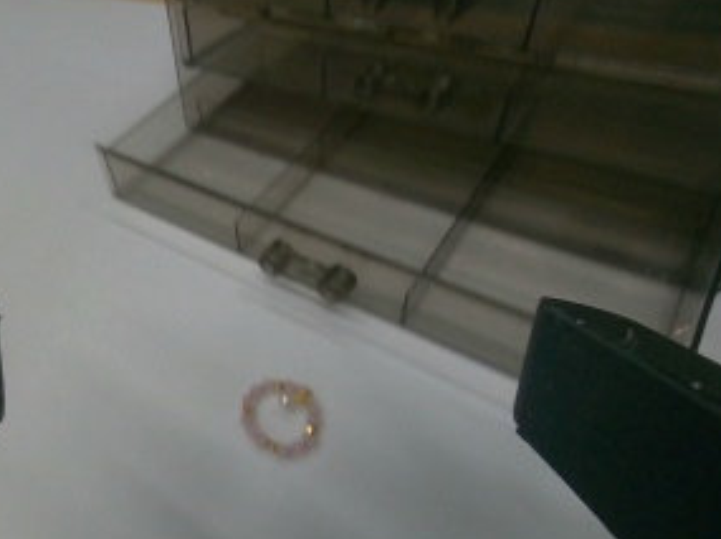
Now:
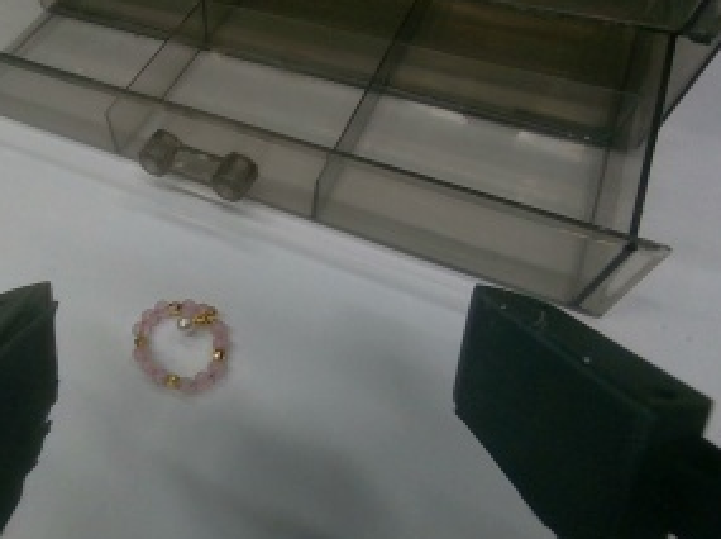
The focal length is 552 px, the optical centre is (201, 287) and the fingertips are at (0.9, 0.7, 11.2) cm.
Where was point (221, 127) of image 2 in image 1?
[328, 245]
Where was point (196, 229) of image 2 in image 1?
[300, 323]
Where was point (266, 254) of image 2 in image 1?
[359, 350]
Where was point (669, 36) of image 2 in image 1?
out of view
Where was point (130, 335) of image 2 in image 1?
[239, 403]
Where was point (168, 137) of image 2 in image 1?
[284, 248]
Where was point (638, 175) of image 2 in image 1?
[700, 312]
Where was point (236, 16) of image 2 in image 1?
[347, 147]
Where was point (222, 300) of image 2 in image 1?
[318, 385]
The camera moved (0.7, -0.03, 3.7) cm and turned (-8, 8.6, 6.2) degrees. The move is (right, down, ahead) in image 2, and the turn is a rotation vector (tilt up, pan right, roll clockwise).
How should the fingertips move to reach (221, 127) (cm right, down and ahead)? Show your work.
Same point in image 1: (328, 245)
Lens distortion: small
With the camera's turn undone = (328, 245) rotated by (8, -8.6, -6.2) degrees = (235, 159)
Disparity in y = 159 - 127 = 32 px
Pixels from centre = 159 - 287 = -128 px
Depth = (focal length × move down - pixels from centre × move ahead) / disparity = (552 × (-0.03) - (-128) × 3.7) / 32 = (-16.56 - (-473.6)) / 32 = 457.04 / 32 = 14.3 cm
Right of the camera = (x - centre x) × depth / focal length = (221 - 201) × 14.3 / 552 = 0.5 cm
Down from the camera = (y - centre y) × depth / focal length = (127 - 287) × 14.3 / 552 = -4.1 cm
Offset = (right, down, depth) - fingertips = (0.5, -4.1, 14.3) - (0.9, 0.7, 11.2) = (-0.4, -4.8, 3.1) cm
Between the fingers? no
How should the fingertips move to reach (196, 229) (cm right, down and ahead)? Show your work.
Same point in image 1: (300, 323)
Lens distortion: small
With the camera's turn undone = (300, 323) rotated by (8, -8.6, -6.2) degrees = (215, 240)
Disparity in x = 215 - 196 = 19 px
Pixels from centre = 215 - 201 = 14 px
Depth = (focal length × move right - pixels from centre × move ahead) / disparity = (552 × 0.7 - 14 × 3.7) / 19 = (386.4 - 51.8) / 19 = 334.6 / 19 = 17.6 cm
Right of the camera = (x - centre x) × depth / focal length = (196 - 201) × 17.6 / 552 = -0.2 cm
Down from the camera = (y - centre y) × depth / focal length = (229 - 287) × 17.6 / 552 = -1.8 cm
Offset = (right, down, depth) - fingertips = (-0.2, -1.8, 17.6) - (0.9, 0.7, 11.2) = (-1.1, -2.5, 6.4) cm
Between the fingers? no
